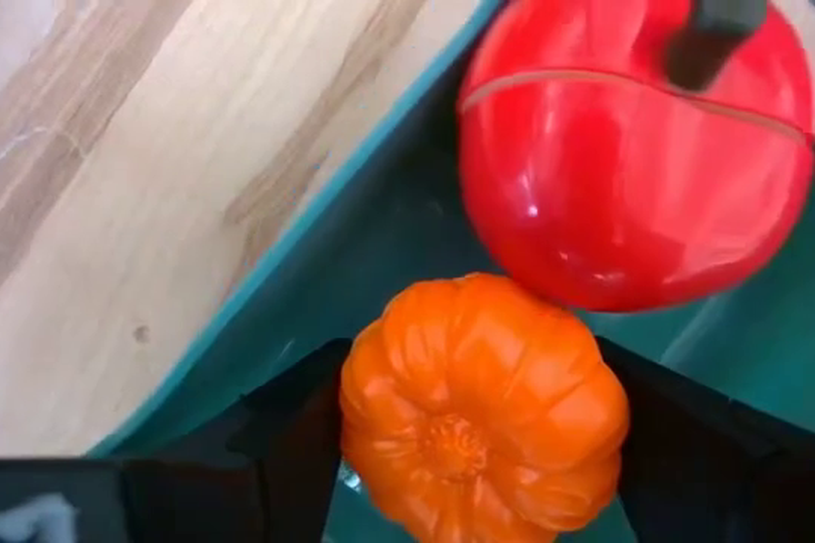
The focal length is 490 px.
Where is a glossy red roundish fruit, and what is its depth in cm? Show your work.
Location: (636, 151)
Endpoints: (459, 156), (814, 156)
Apparent size = 814 − 459 = 355 px
Real size ≈ 5.9 cm
Distance from the camera = focal length × real size ÷ apparent size = 490 × 5.9 ÷ 355 = 8.1 cm
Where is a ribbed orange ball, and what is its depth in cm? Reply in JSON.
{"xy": [485, 408], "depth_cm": 8.5}
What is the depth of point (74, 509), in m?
0.034
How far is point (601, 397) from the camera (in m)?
0.081
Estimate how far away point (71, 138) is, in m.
0.131
